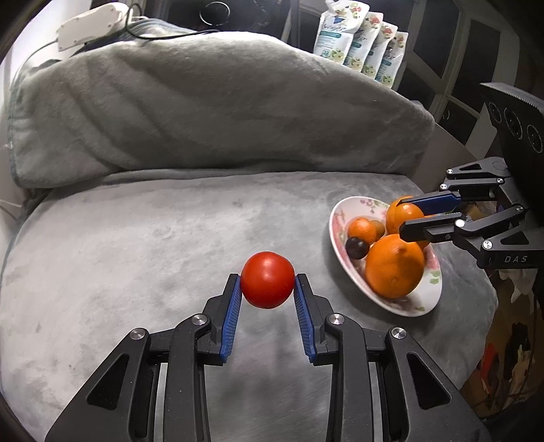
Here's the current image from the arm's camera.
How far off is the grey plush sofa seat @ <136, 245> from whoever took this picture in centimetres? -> 18.2 cm.
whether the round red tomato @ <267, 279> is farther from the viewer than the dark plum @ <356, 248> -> No
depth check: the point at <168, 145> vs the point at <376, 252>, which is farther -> The point at <168, 145>.
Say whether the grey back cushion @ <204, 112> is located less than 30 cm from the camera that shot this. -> Yes
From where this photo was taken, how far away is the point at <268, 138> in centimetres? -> Roughly 26.9 cm.
